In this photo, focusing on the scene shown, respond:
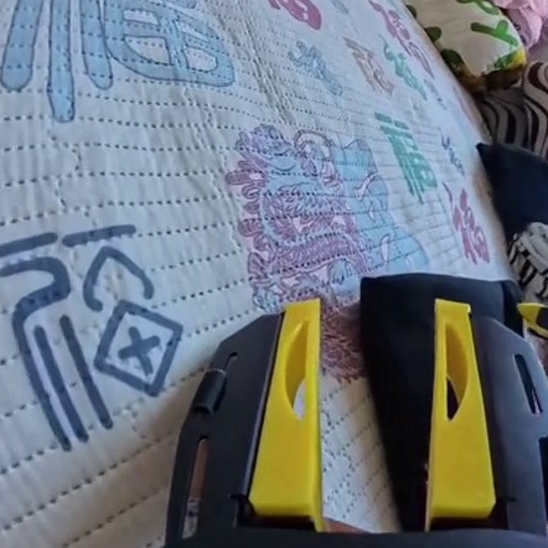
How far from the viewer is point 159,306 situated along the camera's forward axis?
5.41 inches

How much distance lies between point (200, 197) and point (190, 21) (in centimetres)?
14.3

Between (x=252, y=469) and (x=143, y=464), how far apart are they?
0.061 metres

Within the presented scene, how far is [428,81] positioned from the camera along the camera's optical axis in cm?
57.2

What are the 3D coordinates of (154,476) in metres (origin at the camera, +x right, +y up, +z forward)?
(-0.046, -0.069, 0.110)

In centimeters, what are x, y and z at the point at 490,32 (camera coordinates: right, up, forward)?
(64.3, 82.4, 83.6)

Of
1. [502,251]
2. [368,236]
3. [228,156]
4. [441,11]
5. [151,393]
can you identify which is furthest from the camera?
[441,11]

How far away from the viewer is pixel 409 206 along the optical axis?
326 mm

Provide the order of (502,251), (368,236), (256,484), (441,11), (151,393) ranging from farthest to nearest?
1. (441,11)
2. (502,251)
3. (368,236)
4. (151,393)
5. (256,484)

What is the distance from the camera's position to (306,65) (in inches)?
11.29

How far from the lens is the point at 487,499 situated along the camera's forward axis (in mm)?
49

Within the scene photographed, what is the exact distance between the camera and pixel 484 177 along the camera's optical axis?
0.632 meters

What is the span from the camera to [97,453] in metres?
0.102

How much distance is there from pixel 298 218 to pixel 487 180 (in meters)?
0.655

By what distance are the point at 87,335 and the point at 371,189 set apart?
0.807ft

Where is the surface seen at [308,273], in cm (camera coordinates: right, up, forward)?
(1.9, 0.0, 20.1)

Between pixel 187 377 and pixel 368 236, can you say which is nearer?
pixel 187 377

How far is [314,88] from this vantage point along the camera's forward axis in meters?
0.281

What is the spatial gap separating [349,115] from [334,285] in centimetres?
18.4

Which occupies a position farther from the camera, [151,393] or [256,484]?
[151,393]

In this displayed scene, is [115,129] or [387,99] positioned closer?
[115,129]

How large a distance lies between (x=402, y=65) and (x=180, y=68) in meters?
0.447

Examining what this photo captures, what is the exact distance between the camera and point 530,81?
2.929 ft
